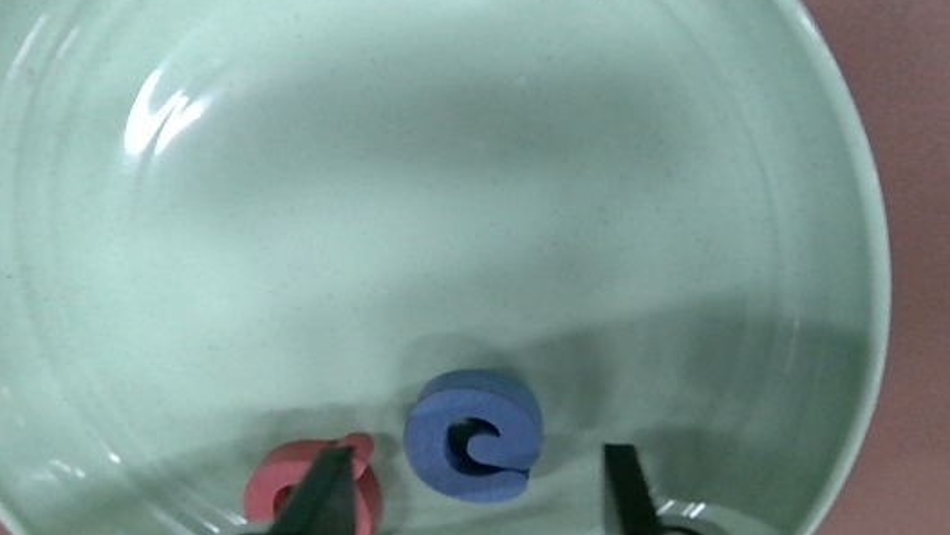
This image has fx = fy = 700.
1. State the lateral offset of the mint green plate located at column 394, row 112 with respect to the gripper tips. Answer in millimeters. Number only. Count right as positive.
-16
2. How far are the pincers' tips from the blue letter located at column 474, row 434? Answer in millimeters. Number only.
12
